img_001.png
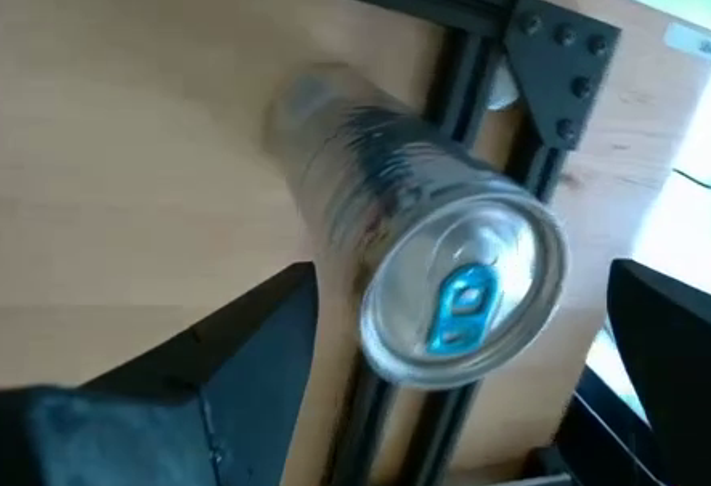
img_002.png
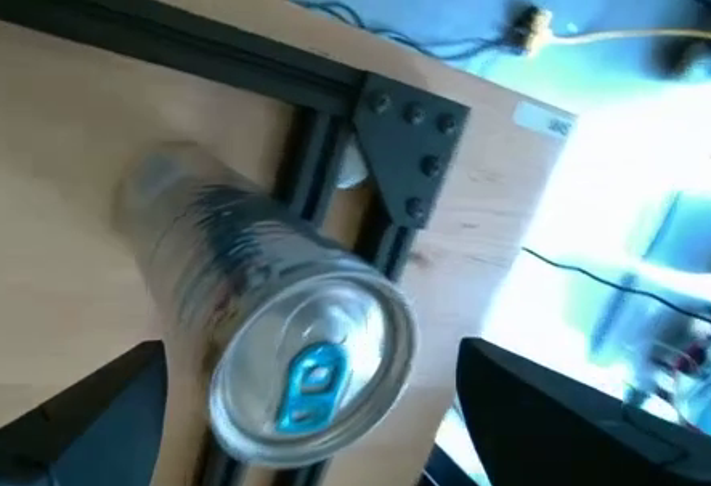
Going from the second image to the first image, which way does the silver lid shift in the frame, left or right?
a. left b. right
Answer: b.
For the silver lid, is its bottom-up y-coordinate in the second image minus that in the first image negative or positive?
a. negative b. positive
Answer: a.
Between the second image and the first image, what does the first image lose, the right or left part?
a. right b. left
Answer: a.
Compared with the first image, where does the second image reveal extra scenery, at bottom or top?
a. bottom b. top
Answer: b.
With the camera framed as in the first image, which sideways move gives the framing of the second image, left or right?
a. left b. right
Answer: b.
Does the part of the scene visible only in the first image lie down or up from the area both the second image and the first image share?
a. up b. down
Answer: b.
